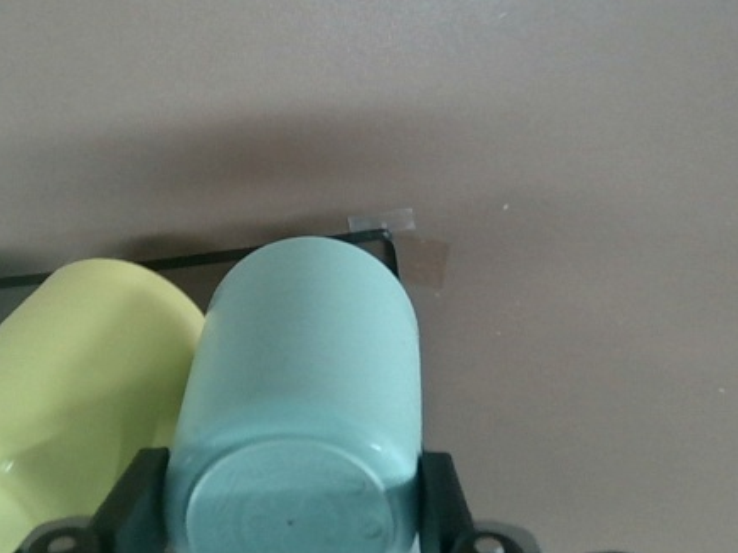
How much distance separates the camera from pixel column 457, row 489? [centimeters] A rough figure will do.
14 cm from the camera.
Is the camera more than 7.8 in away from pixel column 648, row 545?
yes
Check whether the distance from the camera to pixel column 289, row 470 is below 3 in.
no
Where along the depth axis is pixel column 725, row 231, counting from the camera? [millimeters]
Estimated at 314 mm.
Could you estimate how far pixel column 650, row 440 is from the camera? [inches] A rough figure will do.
About 14 in from the camera.
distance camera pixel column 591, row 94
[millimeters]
About 289 mm from the camera.
